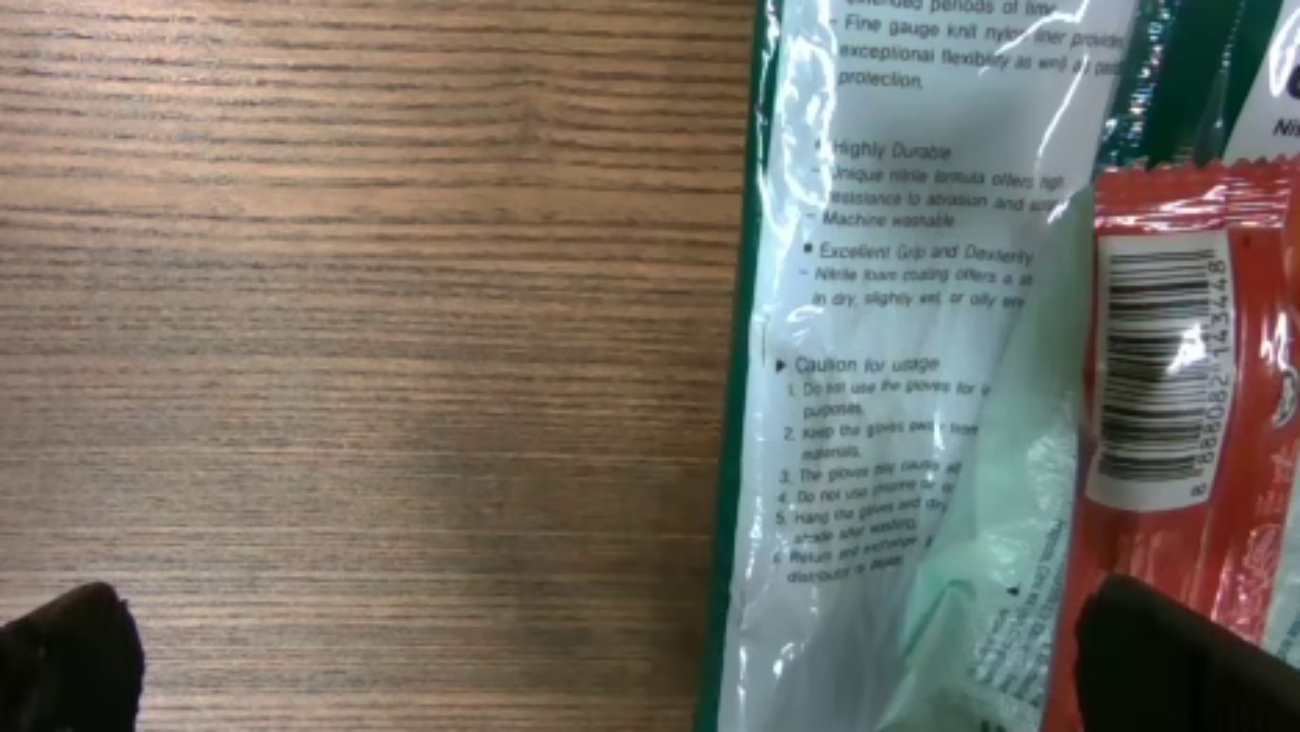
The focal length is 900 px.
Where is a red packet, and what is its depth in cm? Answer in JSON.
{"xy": [1207, 298], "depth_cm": 10.0}
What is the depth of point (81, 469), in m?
0.154
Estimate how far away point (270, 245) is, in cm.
14.5
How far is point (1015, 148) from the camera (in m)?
0.132
